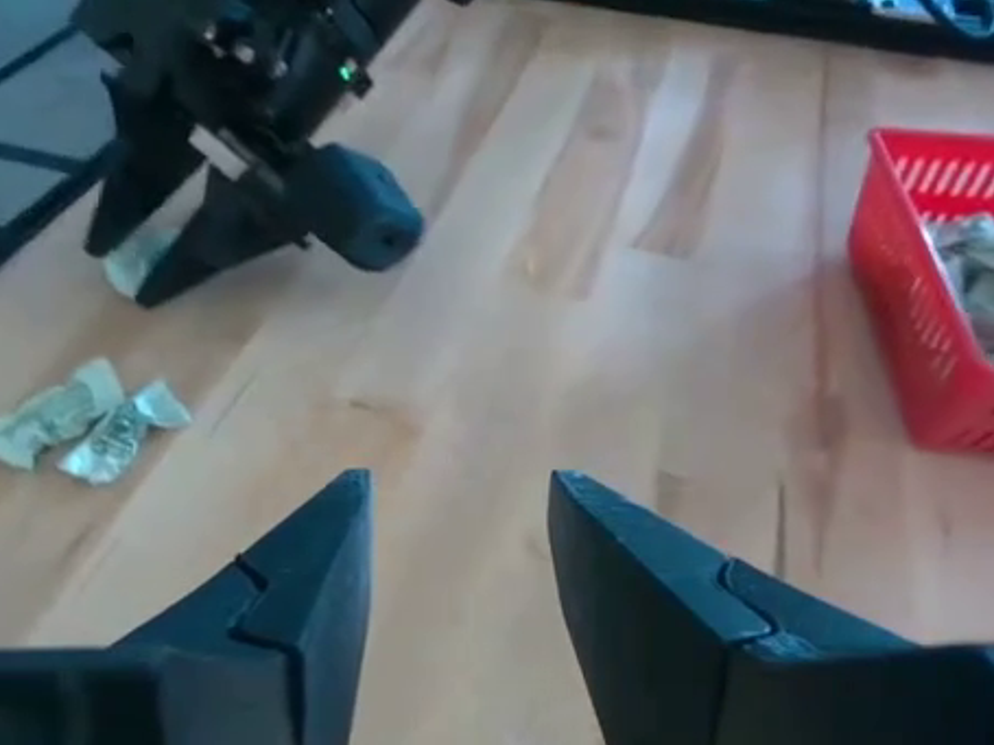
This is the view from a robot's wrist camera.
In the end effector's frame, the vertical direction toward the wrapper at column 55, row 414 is down.
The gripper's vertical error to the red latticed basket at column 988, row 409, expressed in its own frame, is 3.5 centimetres down.
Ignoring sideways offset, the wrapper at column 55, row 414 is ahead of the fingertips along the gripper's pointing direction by 15.8 centimetres.
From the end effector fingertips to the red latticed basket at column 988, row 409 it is 22.8 centimetres.
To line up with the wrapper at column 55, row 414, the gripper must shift left.
